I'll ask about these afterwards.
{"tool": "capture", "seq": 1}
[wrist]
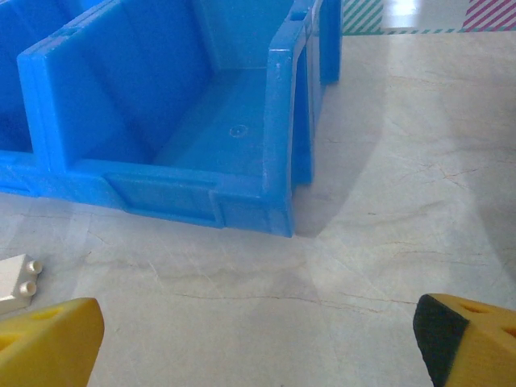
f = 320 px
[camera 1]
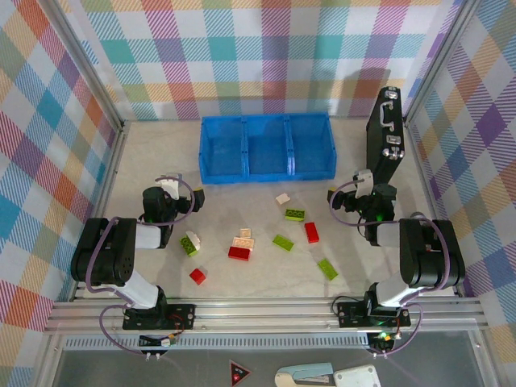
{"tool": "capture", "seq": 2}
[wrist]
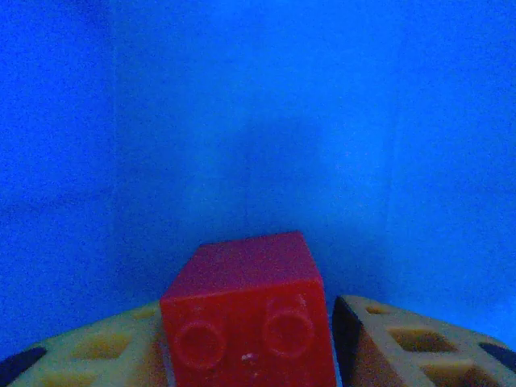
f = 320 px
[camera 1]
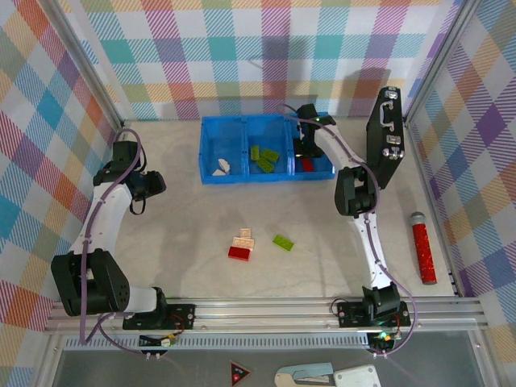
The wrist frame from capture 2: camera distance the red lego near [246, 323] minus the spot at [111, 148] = -31 mm.
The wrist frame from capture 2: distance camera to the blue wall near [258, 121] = 90 mm.
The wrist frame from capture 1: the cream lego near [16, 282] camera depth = 197 mm.
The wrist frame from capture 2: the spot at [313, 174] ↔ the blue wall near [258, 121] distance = 22 mm.
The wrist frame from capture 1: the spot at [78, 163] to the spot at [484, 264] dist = 243 mm.
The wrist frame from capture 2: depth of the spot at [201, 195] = 94 mm.
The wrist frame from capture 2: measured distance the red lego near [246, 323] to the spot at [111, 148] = 64 mm.
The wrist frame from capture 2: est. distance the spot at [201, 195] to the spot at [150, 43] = 46 mm.
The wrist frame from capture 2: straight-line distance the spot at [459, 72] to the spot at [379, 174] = 34 mm.
